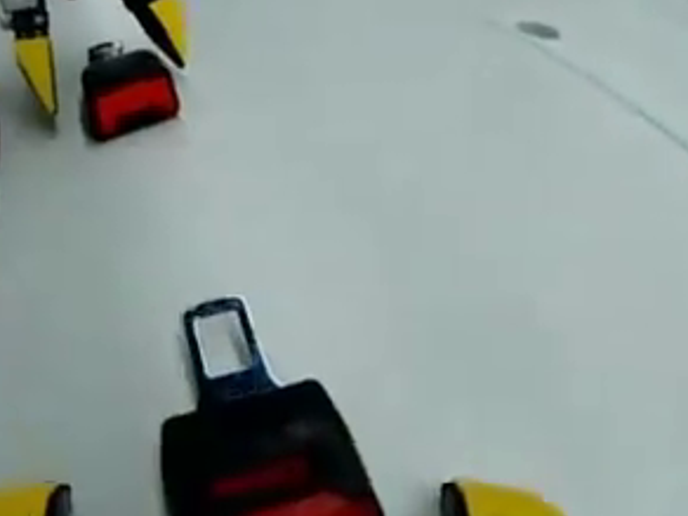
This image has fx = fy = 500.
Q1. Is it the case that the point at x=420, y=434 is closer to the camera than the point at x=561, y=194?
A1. yep

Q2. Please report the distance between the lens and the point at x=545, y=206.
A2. 8.5 in

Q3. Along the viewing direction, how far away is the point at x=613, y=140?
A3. 10.2 in

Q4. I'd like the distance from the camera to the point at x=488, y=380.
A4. 6.1 in

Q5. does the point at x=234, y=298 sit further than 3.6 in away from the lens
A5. yep

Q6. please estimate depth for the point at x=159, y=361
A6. 6.1 in

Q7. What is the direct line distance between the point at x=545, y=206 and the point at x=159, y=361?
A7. 6.9 in

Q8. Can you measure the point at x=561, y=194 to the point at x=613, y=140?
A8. 3.1 in

